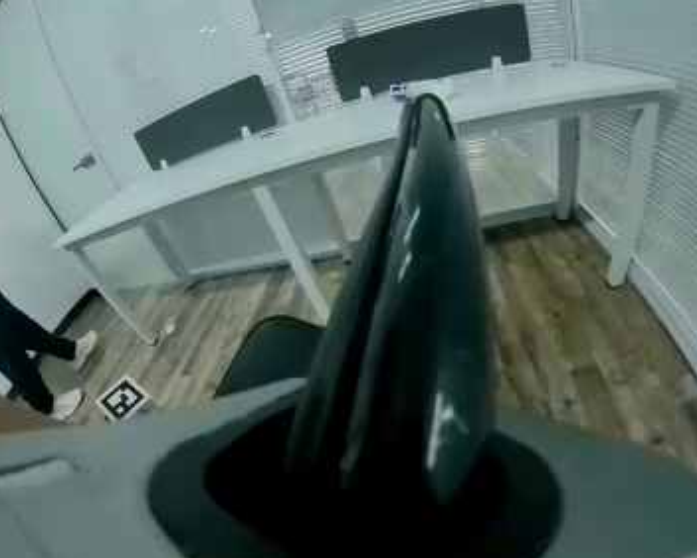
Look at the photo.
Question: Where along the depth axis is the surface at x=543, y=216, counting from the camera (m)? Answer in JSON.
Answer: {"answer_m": 1.33}

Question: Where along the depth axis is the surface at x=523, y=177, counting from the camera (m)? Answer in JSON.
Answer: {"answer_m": 1.26}

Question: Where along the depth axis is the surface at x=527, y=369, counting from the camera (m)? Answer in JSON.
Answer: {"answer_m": 0.86}

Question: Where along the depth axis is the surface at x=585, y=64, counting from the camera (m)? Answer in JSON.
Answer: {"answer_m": 0.72}

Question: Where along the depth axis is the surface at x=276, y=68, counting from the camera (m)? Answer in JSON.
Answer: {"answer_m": 1.04}

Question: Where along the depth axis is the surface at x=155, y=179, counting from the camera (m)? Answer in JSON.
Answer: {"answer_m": 1.27}

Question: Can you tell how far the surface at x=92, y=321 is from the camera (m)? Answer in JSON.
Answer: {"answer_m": 2.01}

